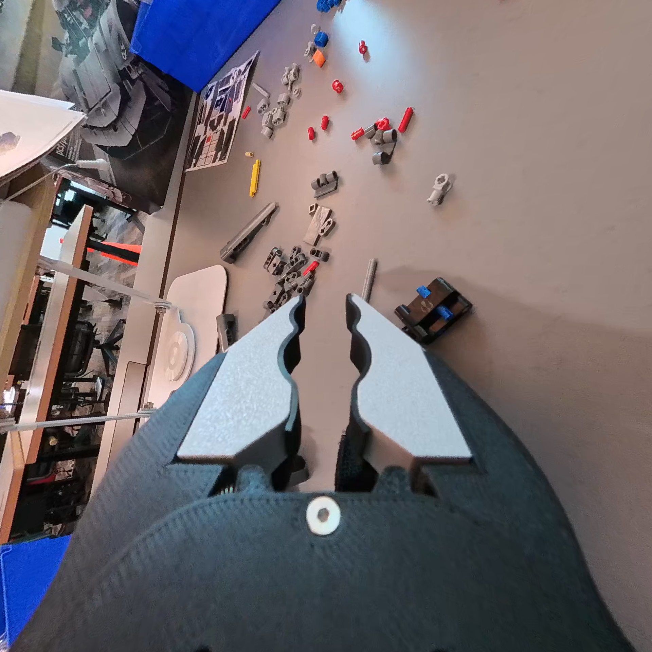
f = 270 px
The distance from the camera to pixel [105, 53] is 42.4 centimeters.
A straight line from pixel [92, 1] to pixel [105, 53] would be 6.0 centimeters long.
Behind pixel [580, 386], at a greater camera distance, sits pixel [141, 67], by 34.5 centimeters.
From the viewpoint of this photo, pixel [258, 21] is 37.2 centimeters away.
